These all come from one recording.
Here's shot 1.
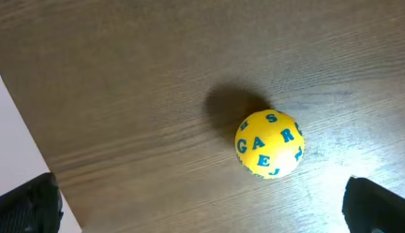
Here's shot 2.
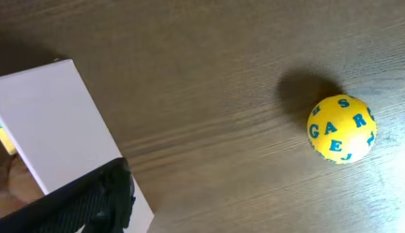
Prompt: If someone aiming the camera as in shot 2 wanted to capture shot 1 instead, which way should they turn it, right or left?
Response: right

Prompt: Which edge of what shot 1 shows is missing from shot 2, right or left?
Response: right

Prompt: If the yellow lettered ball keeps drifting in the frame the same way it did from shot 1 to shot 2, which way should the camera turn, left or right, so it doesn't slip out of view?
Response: right

